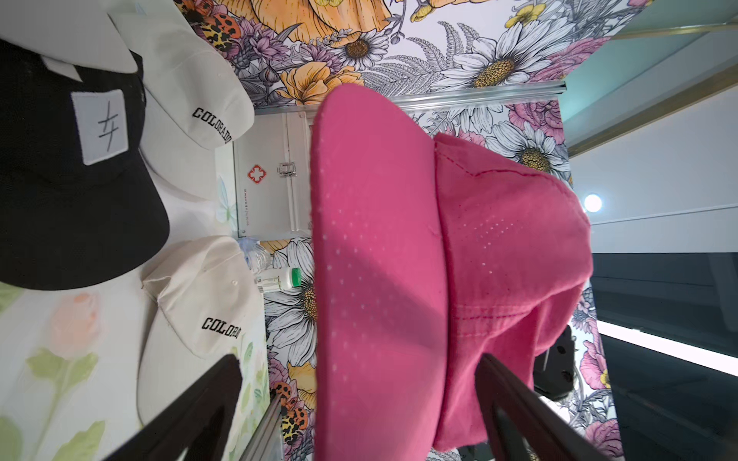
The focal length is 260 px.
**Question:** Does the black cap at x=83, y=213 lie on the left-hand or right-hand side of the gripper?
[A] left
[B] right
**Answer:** A

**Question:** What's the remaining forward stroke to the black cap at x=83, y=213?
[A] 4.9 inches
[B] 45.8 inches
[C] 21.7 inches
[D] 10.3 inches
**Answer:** A

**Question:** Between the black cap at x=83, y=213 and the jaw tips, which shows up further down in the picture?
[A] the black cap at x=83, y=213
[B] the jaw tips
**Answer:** B

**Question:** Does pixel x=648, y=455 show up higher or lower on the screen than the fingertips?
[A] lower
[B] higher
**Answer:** A

